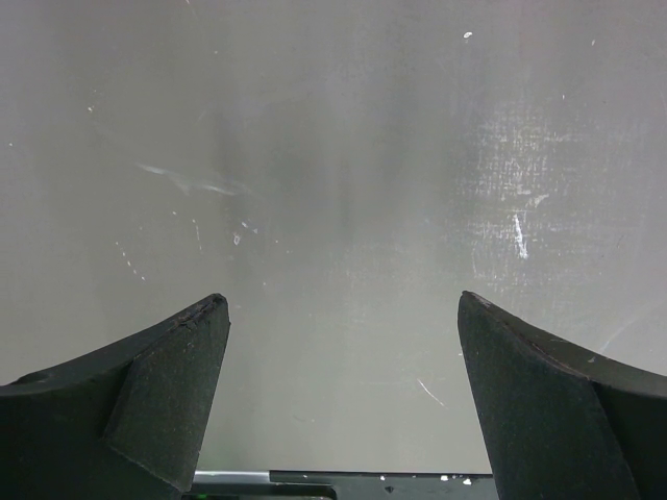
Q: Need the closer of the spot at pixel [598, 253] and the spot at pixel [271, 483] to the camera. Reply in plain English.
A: Looking at the spot at pixel [598, 253] and the spot at pixel [271, 483], what sits nearer the lens is the spot at pixel [598, 253].
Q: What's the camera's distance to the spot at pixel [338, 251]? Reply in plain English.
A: The range from the camera to the spot at pixel [338, 251] is 24.4 cm.
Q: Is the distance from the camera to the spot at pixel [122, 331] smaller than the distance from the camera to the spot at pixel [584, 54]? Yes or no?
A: no
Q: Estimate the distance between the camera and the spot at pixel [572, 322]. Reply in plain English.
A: The spot at pixel [572, 322] sits 25.3 cm from the camera.
